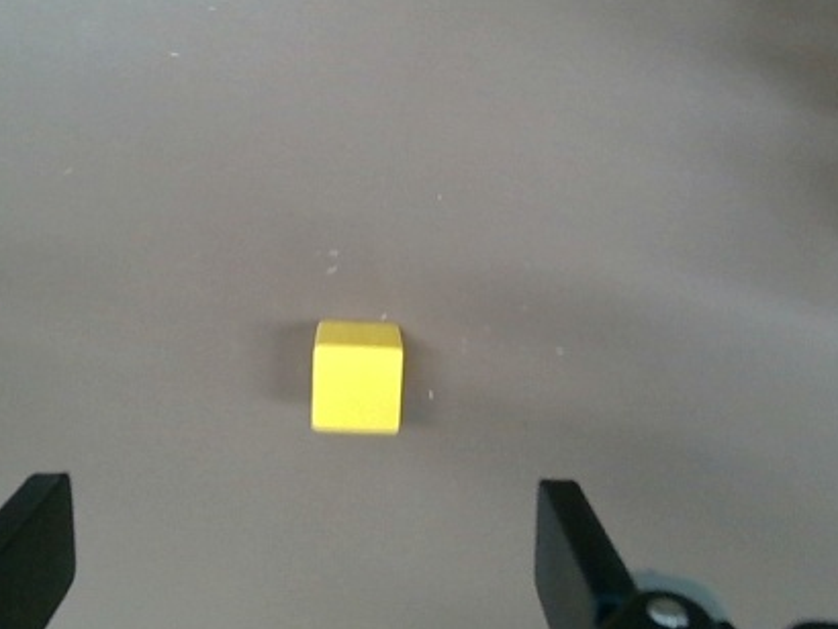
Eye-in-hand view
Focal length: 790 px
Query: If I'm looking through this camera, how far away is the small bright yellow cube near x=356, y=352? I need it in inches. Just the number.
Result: 17.4
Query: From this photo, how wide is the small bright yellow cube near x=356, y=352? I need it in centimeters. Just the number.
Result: 4.9
